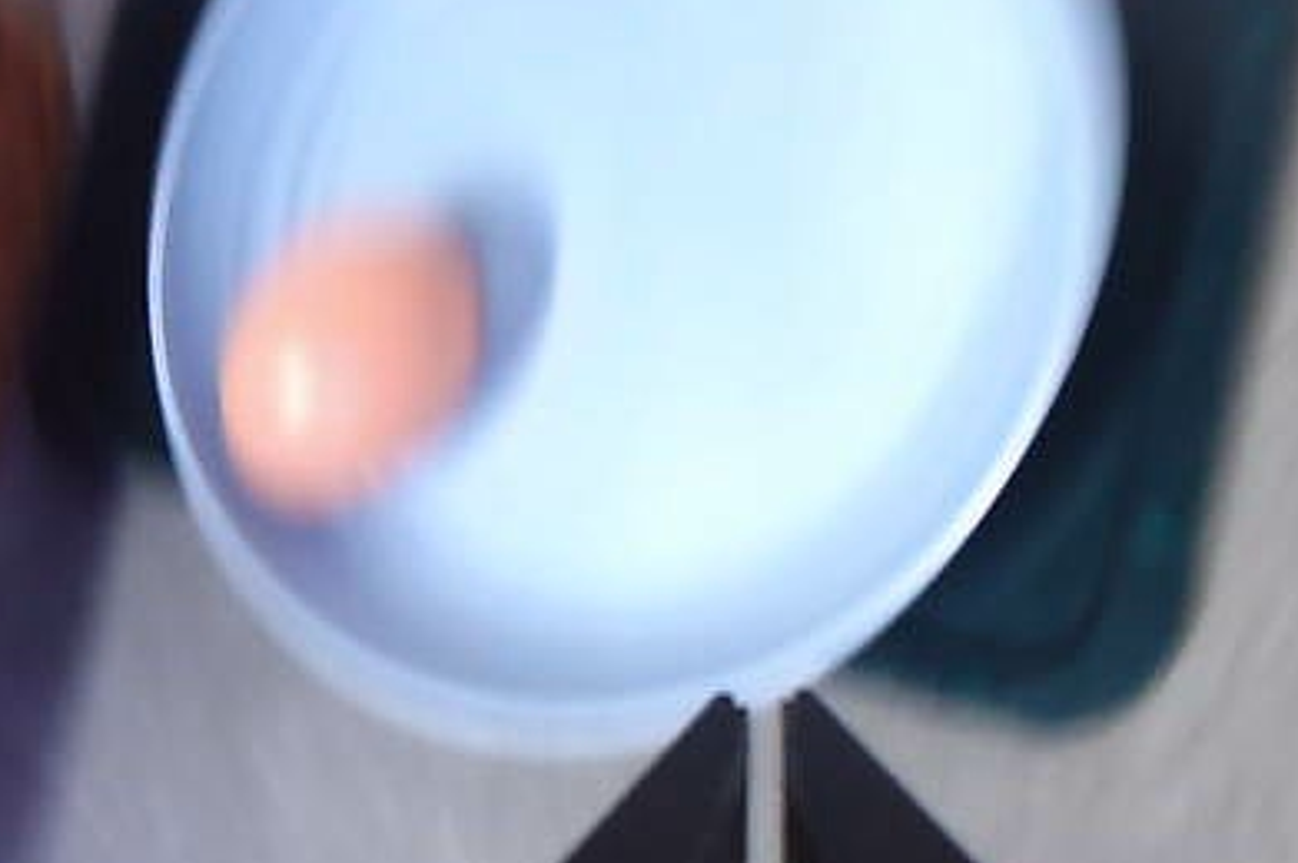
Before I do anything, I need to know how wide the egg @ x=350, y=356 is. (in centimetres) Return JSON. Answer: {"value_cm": 4.7}
